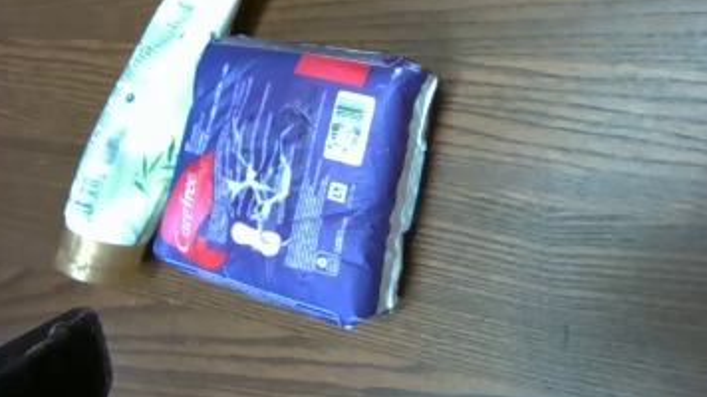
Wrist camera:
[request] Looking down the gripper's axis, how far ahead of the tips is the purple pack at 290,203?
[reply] 18.9 cm more.
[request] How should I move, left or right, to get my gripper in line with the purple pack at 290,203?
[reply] The purple pack at 290,203? left.
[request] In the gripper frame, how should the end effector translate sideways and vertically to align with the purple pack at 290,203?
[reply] It's 6.0 cm left and 9.8 cm down in the gripper's frame.
